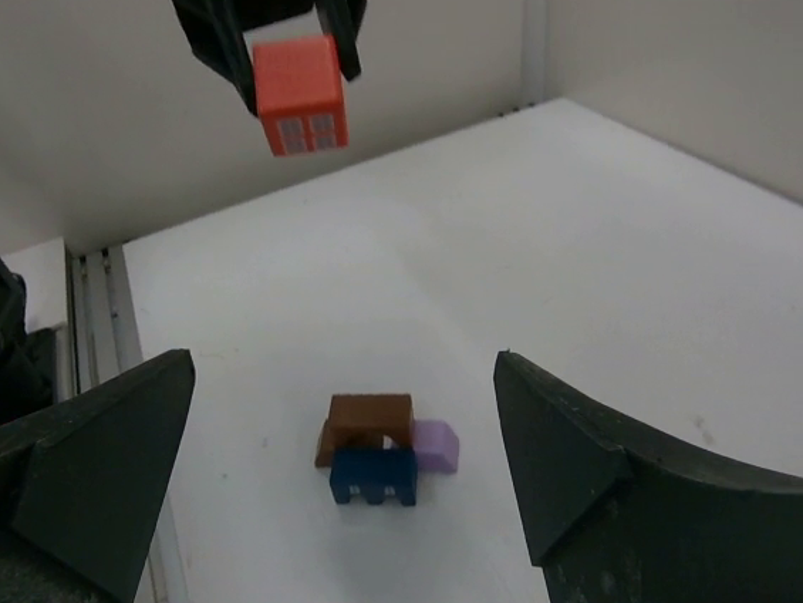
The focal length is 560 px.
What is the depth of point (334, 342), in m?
0.54
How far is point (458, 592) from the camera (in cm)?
35.2
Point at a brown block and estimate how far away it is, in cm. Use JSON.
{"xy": [360, 418], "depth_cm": 39.8}
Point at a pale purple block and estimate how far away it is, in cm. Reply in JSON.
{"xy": [437, 445], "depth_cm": 40.7}
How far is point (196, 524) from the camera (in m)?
0.41
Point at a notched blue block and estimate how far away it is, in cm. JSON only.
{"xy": [370, 474], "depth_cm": 39.2}
